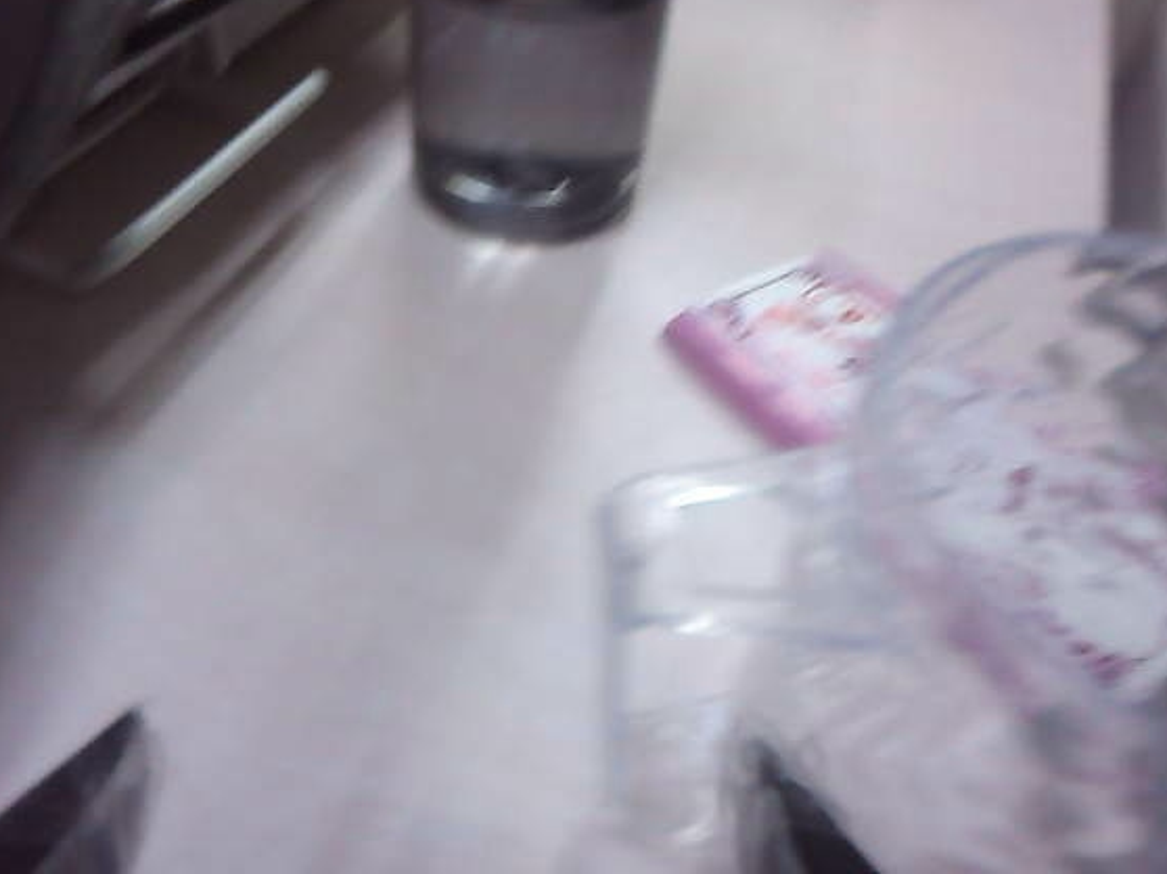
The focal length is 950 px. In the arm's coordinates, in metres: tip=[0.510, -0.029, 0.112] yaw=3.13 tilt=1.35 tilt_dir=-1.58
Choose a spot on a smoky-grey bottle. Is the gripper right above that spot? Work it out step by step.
Smoky-grey bottle: pixel (534, 47)
Going straight down, the gripper lands: below the image
Offset right in the image ≈ 0.007 m
Offset up in the image ≈ 0.185 m
Image right, in the arm's axes = (cos(yaw), sin(yaw)) = (cos(3.13), sin(3.13)) = (-1.000, 0.012)
Image up, in the arm's axes = (-sin(yaw), cos(yaw)) = (-0.012, -1.000)
Move = offset right × image right + offset up × image up = 0.007 × (-1.000, 0.012) + 0.185 × (-0.012, -1.000) = (-0.009, -0.185) m
Goal = tip + move = (0.510, -0.029) + (-0.009, -0.185) = (0.501, -0.214) m
Distance to move = √((-0.009)² + (-0.185)²) = 0.185 m
Lined up (within 0.02 m)? 0.185 ≥ 0.02, so no
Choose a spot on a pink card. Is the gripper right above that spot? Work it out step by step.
Pink card: pixel (785, 341)
Going straight down, the gripper lands: below the image
Offset right in the image ≈ 0.072 m
Offset up in the image ≈ 0.140 m
Image right, in the arm's axes = (cos(yaw), sin(yaw)) = (cos(3.13), sin(3.13)) = (-1.000, 0.012)
Image up, in the arm's axes = (-sin(yaw), cos(yaw)) = (-0.012, -1.000)
Move = offset right × image right + offset up × image up = 0.072 × (-1.000, 0.012) + 0.140 × (-0.012, -1.000) = (-0.074, -0.139) m
Goal = tip + move = (0.510, -0.029) + (-0.074, -0.139) = (0.436, -0.168) m
Distance to move = √((-0.074)² + (-0.139)²) = 0.157 m
Lined up (within 0.02 m)? 0.157 ≥ 0.02, so no
